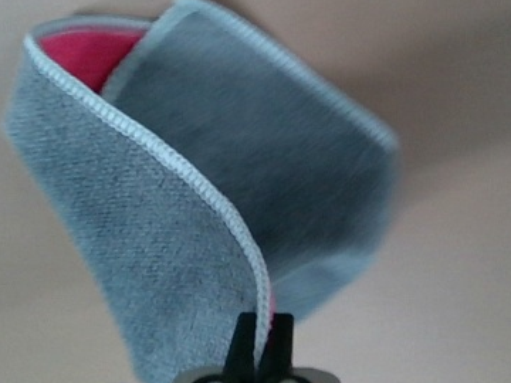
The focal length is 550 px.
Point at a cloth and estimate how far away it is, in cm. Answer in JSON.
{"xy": [290, 169], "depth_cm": 20.7}
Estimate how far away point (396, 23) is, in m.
0.20
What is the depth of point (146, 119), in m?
0.20
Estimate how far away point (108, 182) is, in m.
0.17
